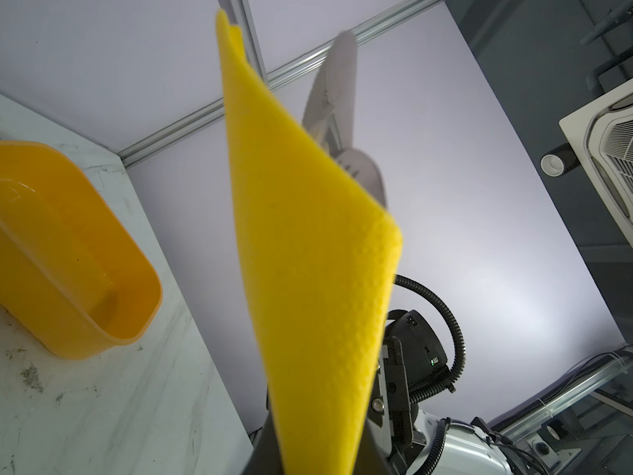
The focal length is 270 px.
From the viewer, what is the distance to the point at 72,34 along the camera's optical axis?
0.40 metres

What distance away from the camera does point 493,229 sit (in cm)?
70.4

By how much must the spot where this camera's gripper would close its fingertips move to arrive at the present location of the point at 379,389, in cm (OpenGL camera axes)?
(4.1, -4.4, -8.2)

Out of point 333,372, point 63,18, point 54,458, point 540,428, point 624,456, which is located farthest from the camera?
point 540,428

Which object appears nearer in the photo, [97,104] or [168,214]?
[97,104]

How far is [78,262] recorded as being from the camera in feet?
1.26

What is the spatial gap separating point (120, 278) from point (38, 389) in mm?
174

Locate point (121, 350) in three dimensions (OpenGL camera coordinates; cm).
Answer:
(-28.1, -15.2, -38.9)

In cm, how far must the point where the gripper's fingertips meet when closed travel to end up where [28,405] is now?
33.5

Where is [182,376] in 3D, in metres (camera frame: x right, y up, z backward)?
(-0.241, -0.234, -0.488)

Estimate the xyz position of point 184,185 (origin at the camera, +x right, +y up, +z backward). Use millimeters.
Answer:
(-346, 129, -703)

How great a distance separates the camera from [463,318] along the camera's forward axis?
697 mm

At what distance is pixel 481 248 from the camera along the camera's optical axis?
0.70m

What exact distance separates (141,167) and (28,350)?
0.53 metres

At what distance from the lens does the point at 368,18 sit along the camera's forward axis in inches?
28.19

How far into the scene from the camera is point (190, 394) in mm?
485

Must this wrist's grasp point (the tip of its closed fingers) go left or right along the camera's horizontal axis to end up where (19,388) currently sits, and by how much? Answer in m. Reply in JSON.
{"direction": "left", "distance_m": 0.283}

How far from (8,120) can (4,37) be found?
102mm

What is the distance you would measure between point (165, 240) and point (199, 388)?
359 mm

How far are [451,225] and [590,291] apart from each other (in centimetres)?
40.3

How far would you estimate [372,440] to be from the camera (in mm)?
64

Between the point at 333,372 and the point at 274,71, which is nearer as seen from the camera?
the point at 333,372

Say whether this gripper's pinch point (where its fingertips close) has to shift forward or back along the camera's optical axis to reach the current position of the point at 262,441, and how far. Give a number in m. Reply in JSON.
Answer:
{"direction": "back", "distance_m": 0.030}

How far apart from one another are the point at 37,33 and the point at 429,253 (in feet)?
2.71

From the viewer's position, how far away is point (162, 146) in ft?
2.26

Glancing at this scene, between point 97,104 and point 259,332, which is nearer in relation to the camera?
point 259,332

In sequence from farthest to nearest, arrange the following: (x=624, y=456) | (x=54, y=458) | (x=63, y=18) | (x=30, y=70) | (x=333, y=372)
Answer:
(x=624, y=456)
(x=30, y=70)
(x=63, y=18)
(x=54, y=458)
(x=333, y=372)
